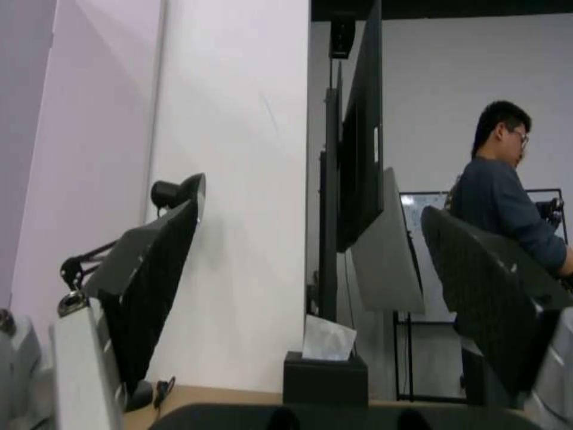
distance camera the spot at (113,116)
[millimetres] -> 995 mm
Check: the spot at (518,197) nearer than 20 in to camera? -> no
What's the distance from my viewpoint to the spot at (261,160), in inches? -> 37.6 in
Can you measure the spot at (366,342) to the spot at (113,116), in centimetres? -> 265.5 cm
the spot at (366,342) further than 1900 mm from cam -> yes
